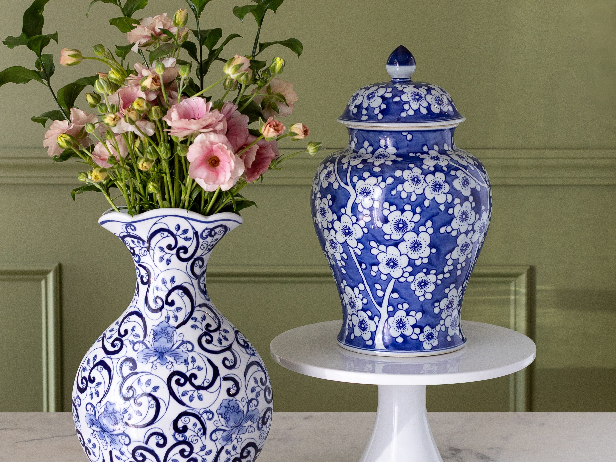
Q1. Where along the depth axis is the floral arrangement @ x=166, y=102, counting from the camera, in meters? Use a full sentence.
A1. The distance from the camera to the floral arrangement @ x=166, y=102 is 1.270 meters.

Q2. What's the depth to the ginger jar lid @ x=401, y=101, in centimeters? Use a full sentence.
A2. The camera is separated from the ginger jar lid @ x=401, y=101 by 145.4 centimeters.

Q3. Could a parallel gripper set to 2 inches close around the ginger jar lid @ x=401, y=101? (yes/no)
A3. No.

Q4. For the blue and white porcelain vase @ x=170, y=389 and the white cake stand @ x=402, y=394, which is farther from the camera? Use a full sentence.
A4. Of the blue and white porcelain vase @ x=170, y=389 and the white cake stand @ x=402, y=394, the more remote from the camera is the white cake stand.

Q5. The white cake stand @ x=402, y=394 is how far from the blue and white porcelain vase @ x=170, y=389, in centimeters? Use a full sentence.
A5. The Euclidean distance from the blue and white porcelain vase @ x=170, y=389 to the white cake stand @ x=402, y=394 measures 33.1 centimeters.

